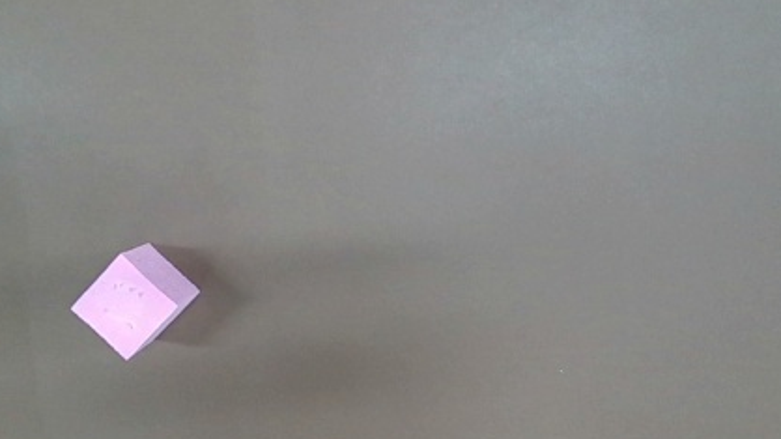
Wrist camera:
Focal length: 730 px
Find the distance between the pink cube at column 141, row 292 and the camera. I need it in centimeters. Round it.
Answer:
About 56 cm.
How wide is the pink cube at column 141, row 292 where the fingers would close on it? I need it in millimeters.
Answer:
About 77 mm, judging by the image.
